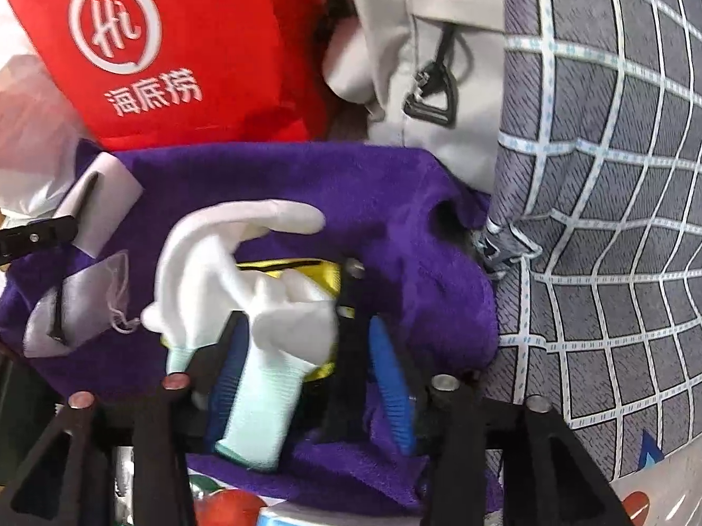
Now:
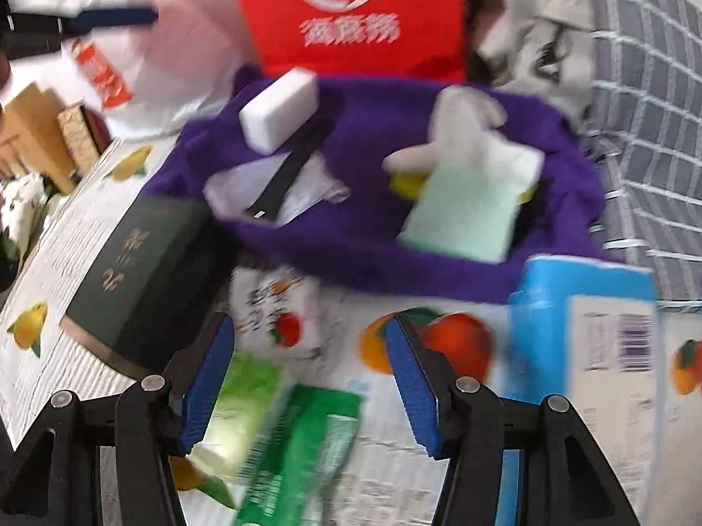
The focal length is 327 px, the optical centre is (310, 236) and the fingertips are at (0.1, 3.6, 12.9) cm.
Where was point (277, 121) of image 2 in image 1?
[89, 222]
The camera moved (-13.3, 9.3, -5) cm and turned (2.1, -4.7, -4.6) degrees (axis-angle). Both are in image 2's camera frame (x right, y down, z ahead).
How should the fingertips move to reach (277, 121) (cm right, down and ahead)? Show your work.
Same point in image 1: (89, 222)
Lens distortion: too large to triangulate
Depth by eye ≈ 28.8 cm
Right of the camera ≈ -3.1 cm
Down from the camera ≈ -10.6 cm
Offset = (right, down, depth) - fingertips = (-3.1, -10.6, 28.8) - (0.1, 3.6, 12.9) = (-3.2, -14.2, 15.9) cm
Between the fingers? no
